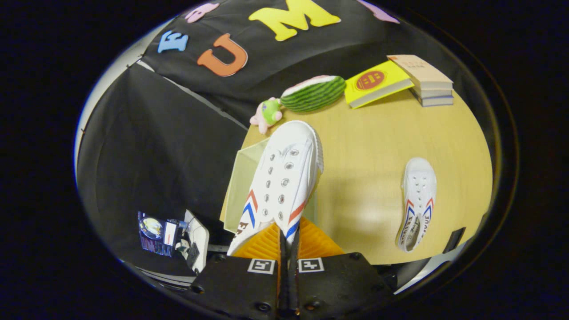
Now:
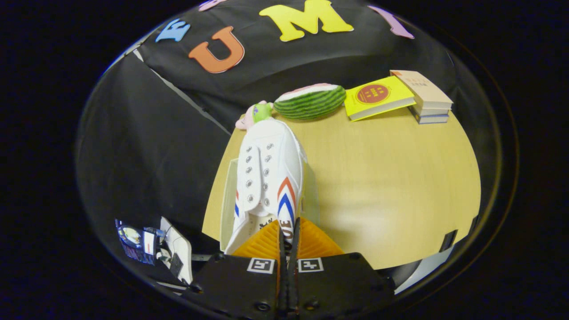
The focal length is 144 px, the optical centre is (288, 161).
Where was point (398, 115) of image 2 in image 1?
[400, 99]
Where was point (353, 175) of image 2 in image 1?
[352, 162]
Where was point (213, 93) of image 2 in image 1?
[226, 94]
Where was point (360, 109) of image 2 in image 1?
[358, 96]
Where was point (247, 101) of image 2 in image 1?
[259, 98]
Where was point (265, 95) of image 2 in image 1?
[274, 92]
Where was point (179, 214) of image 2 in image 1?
[202, 206]
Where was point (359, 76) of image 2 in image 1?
[358, 64]
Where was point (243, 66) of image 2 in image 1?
[250, 68]
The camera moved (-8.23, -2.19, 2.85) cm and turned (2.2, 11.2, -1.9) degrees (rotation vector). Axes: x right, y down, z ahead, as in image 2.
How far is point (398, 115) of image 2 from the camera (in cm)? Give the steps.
Match in image 1: (400, 99)
Lens distortion: too large to triangulate
Depth by eye ≈ 41.5 cm
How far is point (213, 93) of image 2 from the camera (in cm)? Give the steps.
Match in image 1: (226, 94)
Lens distortion: too large to triangulate
Depth by eye ≈ 70.2 cm
